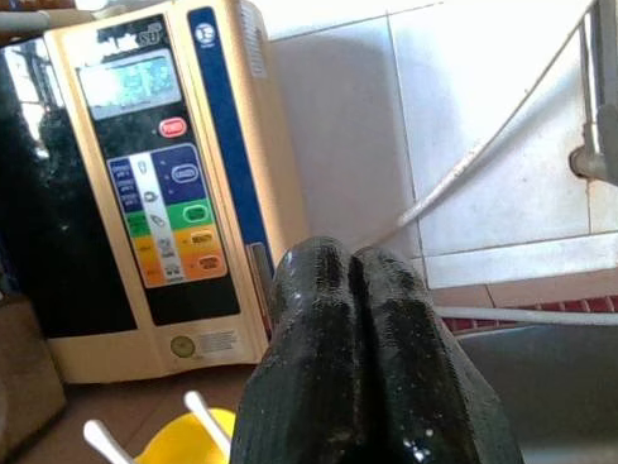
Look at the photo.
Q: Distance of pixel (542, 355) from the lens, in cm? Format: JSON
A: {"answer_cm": 44.2}
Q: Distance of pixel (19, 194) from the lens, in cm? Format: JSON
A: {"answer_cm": 39.6}
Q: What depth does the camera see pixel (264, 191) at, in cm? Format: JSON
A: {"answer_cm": 37.1}
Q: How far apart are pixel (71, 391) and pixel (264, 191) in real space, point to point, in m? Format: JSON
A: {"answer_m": 0.267}
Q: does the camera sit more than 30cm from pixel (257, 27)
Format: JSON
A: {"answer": true}
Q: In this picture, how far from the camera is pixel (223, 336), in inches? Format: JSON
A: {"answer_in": 15.8}
